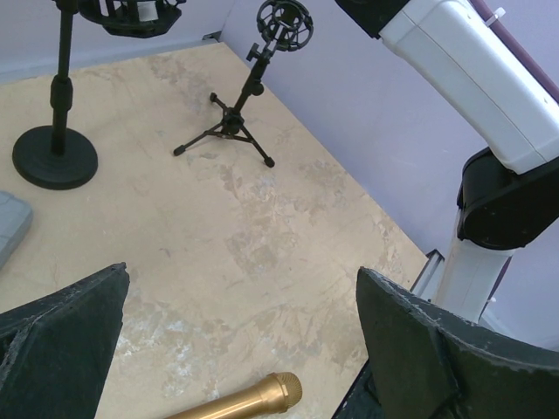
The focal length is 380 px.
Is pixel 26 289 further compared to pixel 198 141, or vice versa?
pixel 198 141

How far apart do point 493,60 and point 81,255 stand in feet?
1.618

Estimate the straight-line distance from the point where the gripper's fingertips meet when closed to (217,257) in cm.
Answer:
44.0

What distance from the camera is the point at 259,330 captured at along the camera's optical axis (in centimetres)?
54.7

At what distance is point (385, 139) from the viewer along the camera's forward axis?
81.0 centimetres

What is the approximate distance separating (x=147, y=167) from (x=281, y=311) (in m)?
0.316

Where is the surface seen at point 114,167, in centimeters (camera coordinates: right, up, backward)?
(-25.7, 6.6, -57.3)

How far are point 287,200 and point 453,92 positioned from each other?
0.435 meters

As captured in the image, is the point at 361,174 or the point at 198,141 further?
the point at 361,174

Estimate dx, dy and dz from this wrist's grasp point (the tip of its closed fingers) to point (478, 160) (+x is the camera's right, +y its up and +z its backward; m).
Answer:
(0.222, 0.077, -0.253)

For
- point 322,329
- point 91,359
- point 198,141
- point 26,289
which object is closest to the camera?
point 91,359

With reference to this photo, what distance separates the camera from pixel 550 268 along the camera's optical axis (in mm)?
728

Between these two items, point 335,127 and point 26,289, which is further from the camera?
point 335,127

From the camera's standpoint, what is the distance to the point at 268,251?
2.077 ft

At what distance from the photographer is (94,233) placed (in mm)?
502

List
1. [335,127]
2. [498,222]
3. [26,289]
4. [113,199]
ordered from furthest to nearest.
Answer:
[335,127]
[113,199]
[26,289]
[498,222]

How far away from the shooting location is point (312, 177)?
0.794 meters

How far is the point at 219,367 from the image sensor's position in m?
0.490

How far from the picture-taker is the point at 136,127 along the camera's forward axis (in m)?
0.637

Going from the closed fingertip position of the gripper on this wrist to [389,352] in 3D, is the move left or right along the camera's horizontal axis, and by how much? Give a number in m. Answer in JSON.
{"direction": "right", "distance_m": 0.047}

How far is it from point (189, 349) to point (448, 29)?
447mm

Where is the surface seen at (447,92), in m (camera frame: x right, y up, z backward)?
(0.139, 0.097, -0.316)

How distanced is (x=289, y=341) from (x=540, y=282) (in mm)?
533

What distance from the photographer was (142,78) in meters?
0.708

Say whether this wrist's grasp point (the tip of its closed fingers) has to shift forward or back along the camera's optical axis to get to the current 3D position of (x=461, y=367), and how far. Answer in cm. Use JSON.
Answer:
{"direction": "back", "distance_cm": 7.2}

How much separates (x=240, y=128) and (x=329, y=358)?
0.423m

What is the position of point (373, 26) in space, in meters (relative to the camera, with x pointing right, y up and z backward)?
(0.072, 0.141, -0.292)
